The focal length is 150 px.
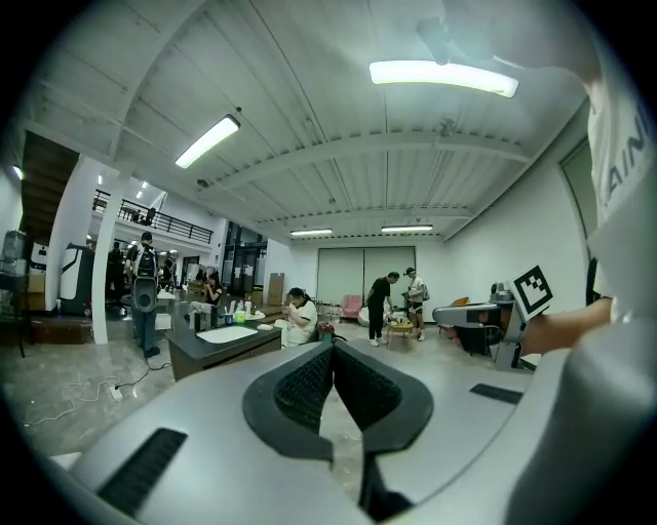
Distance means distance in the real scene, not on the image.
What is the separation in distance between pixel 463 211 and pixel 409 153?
2.09 metres

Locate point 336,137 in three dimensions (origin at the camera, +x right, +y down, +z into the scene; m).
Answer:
(0.054, -1.521, 1.543)

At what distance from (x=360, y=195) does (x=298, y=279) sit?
3.91m

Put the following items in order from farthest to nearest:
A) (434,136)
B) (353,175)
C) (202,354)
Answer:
(353,175) > (434,136) > (202,354)

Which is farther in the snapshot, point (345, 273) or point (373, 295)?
point (345, 273)

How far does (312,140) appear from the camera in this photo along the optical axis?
1.59m

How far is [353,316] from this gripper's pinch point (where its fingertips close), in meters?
4.83

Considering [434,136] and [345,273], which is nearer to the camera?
[434,136]

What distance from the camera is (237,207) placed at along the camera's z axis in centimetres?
331.0

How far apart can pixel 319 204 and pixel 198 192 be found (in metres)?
2.58

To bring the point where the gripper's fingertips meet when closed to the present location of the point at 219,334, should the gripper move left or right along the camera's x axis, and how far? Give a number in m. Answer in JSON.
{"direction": "left", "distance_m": 0.805}

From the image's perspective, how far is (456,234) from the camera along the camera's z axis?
386.2 cm

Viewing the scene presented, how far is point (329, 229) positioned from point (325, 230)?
8.4 centimetres

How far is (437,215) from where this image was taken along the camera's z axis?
9.325 ft

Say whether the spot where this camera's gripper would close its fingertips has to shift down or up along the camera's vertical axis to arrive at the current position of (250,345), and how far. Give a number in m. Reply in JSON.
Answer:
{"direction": "down", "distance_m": 0.488}

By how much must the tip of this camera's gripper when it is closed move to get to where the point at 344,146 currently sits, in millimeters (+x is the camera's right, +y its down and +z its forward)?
(140, -1445, 1434)

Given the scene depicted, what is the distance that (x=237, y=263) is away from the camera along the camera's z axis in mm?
5852

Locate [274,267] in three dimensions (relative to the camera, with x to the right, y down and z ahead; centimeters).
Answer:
(-227.2, 6.9, 597.9)

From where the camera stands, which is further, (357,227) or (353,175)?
(357,227)

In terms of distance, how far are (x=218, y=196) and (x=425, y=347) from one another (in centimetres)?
528.2

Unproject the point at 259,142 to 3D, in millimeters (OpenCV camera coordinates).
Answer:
(-916, -1566, 1556)

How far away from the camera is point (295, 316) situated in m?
1.92

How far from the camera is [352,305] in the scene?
16.031 feet

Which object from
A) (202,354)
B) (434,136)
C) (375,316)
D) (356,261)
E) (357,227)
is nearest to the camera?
(202,354)

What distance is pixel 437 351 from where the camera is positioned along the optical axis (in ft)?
7.71

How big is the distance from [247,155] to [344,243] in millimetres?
4090

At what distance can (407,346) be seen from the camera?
2.74m
